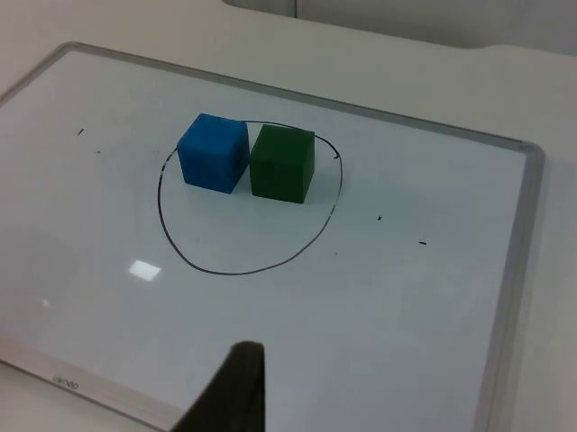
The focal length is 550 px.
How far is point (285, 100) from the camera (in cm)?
61.8
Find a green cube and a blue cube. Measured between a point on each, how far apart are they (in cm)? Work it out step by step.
Green cube: pixel (283, 152), depth ≈ 48.1 cm
Blue cube: pixel (213, 148), depth ≈ 48.7 cm
Difference across the image ≈ 6.3 cm
Depth difference = 48.7 − 48.1 = 0.6 cm
Total distance = √(difference across the image² + depth difference²) = √(6.3² + 0.6²) = 6.3 cm
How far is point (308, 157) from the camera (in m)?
0.485
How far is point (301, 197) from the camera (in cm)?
50.1
